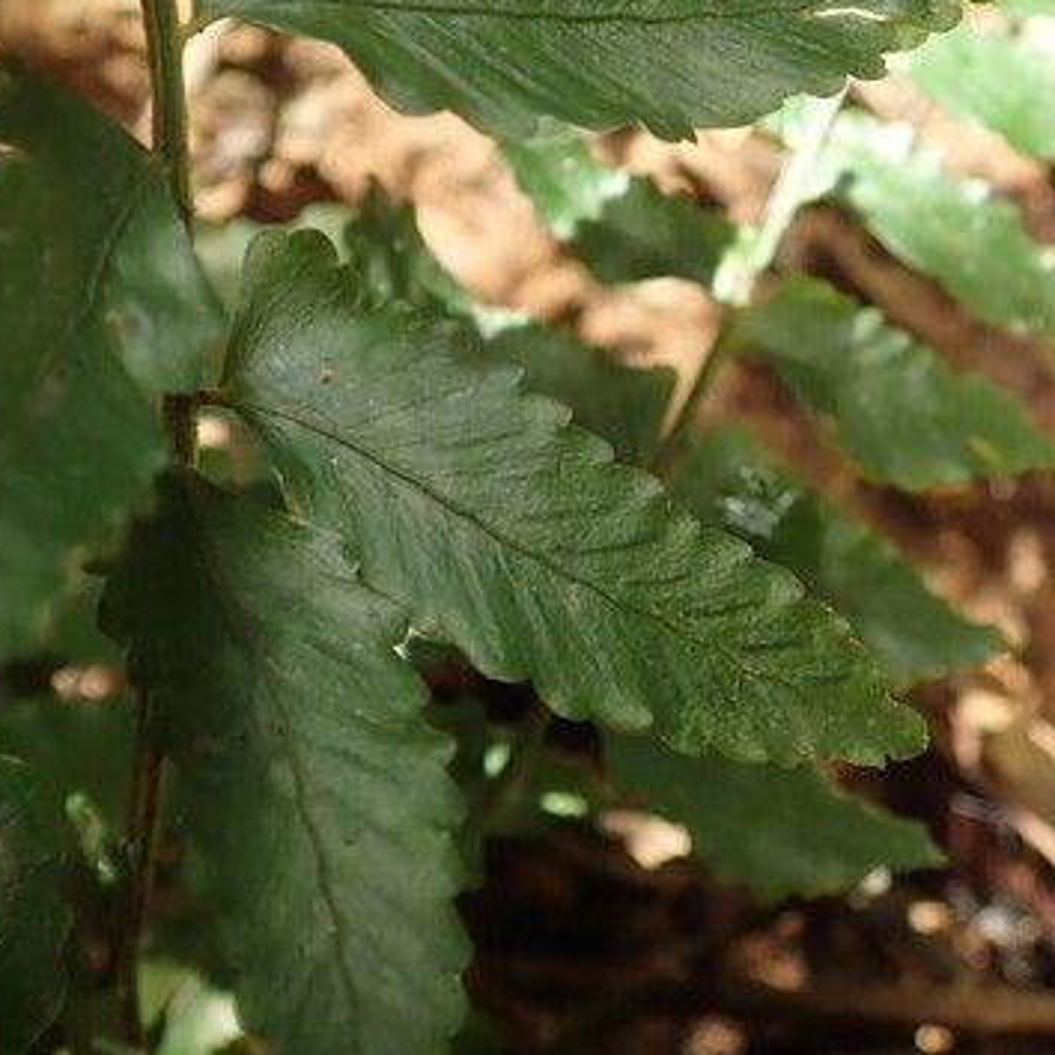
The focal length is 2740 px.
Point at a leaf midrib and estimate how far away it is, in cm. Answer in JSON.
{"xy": [546, 13], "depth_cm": 17.5}
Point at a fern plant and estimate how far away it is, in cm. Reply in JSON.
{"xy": [794, 317], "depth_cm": 23.6}
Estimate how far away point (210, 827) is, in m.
0.174
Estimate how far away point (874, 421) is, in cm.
23.1
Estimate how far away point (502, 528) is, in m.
0.176
